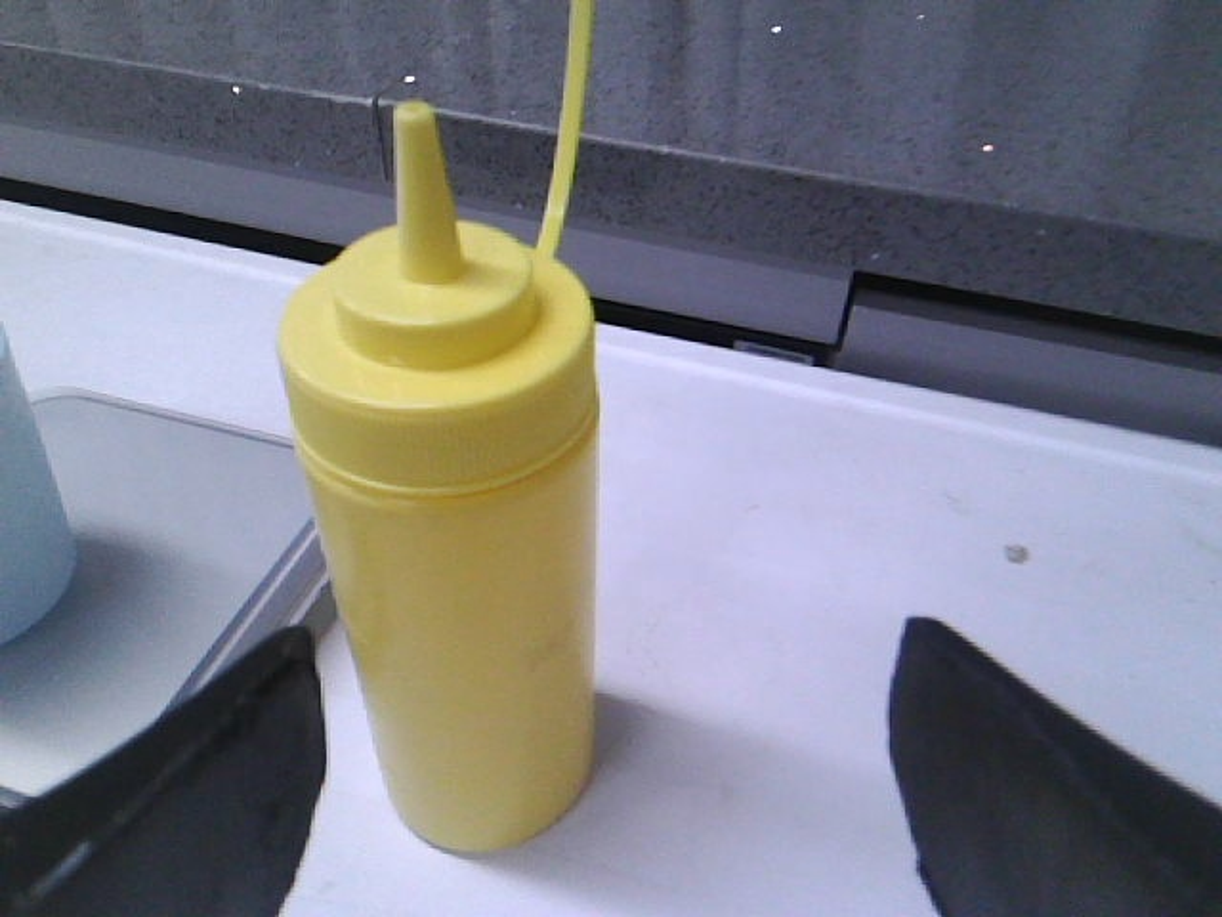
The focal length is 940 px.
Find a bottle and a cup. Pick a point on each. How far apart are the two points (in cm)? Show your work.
Bottle: pixel (440, 344), depth: about 16.3 cm
Cup: pixel (35, 535), depth: about 26.6 cm
Gap across the image: about 13.8 cm
Depth gap = 26.6 - 16.3 = 10.3 cm
Distance = sqrt(gap across the image^2 + depth gap^2) = sqrt(13.8^2 + 10.3^2) = 17.2 cm
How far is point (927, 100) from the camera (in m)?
0.436
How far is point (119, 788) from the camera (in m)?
0.078
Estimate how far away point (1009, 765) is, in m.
0.086
